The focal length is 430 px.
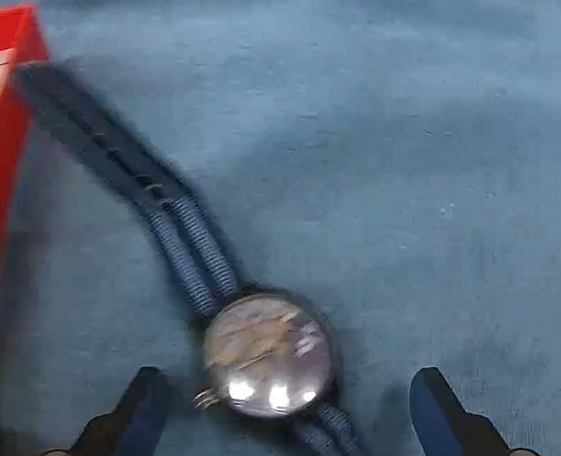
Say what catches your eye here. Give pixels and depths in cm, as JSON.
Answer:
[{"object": "blue blanket", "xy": [400, 159], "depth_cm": 15.1}, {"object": "watch", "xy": [271, 357], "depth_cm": 10.8}]

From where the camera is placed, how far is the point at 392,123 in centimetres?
15.8

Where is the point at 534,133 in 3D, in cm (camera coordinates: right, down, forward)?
(11.5, -4.6, 16.8)

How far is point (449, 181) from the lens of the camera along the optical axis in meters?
0.150

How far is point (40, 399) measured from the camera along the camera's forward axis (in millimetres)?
102

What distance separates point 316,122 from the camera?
0.154 meters

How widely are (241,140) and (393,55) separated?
8.5 cm

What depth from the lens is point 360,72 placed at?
169 mm

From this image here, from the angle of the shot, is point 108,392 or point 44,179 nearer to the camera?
point 108,392

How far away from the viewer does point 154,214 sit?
0.130m

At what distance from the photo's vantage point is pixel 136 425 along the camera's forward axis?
0.279 ft

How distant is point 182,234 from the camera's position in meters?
0.127

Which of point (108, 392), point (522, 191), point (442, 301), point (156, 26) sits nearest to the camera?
point (108, 392)

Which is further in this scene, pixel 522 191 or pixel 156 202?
pixel 522 191

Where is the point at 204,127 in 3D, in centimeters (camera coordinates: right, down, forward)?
(-2.7, -3.6, 14.8)

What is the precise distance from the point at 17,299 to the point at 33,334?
0.013 m

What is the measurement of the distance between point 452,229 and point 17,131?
0.160m

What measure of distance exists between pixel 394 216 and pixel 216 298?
0.212 ft
